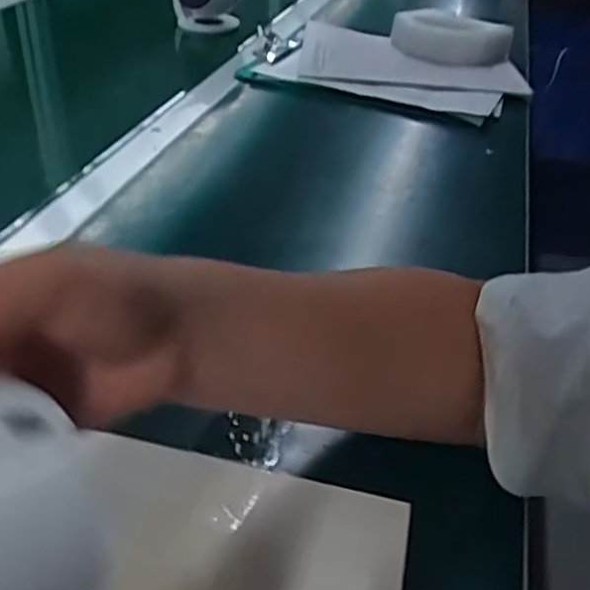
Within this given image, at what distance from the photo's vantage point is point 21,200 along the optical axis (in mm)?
1385

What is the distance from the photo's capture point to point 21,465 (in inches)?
6.15

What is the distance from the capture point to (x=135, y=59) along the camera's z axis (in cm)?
117.1

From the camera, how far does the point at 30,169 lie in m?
1.37

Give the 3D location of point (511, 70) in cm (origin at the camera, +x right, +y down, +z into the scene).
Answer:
(28.0, -29.0, 87.4)

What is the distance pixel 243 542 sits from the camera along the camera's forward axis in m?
0.32

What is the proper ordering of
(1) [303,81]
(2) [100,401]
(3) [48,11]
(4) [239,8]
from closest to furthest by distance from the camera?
(2) [100,401] < (1) [303,81] < (4) [239,8] < (3) [48,11]

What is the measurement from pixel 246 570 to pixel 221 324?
0.12 metres

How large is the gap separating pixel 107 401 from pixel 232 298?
63mm

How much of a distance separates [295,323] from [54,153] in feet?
3.96

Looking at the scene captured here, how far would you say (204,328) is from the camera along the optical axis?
25.7 cm

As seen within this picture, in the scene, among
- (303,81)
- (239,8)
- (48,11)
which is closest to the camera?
(303,81)

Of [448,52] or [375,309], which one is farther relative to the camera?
[448,52]

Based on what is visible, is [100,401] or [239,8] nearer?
[100,401]

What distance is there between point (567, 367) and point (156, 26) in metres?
1.06

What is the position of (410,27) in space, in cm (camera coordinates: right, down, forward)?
(16.4, -38.2, 96.2)

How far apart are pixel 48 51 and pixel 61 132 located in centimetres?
15.3

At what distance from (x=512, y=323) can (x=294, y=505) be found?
0.456ft

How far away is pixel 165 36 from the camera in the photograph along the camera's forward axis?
1098 millimetres

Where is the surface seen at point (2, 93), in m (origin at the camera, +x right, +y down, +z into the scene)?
(-0.563, -0.387, 1.290)

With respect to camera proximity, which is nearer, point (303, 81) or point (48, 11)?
point (303, 81)

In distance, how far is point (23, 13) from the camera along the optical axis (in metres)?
1.23

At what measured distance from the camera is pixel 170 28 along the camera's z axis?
3.570 feet
